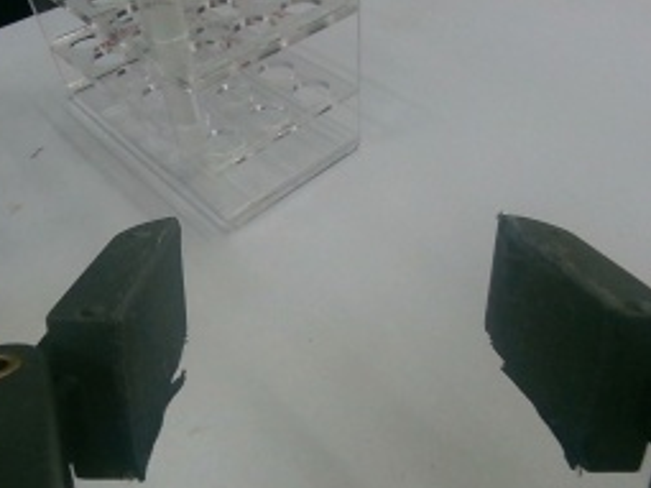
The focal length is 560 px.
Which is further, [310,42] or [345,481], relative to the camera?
[310,42]

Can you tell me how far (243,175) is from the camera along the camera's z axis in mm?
254

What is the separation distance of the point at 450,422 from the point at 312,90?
0.492ft

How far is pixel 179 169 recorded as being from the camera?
0.262 metres

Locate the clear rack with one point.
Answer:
[205, 72]

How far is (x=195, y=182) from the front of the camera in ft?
0.841

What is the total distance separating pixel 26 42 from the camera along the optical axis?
0.356 meters

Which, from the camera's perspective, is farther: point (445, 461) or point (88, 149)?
point (88, 149)

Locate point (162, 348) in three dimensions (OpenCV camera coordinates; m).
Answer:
(-0.027, 0.017, 0.088)

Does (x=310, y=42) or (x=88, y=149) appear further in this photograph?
(x=310, y=42)

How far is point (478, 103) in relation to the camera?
28.8 centimetres

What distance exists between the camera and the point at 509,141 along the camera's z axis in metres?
0.267

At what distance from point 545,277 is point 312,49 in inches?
10.71

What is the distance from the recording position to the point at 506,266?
0.330 feet

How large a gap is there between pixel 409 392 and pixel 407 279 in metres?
0.047

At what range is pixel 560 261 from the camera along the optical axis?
0.087 metres

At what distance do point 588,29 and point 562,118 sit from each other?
0.295 ft

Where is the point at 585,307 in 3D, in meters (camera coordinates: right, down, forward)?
(0.037, 0.009, 0.081)
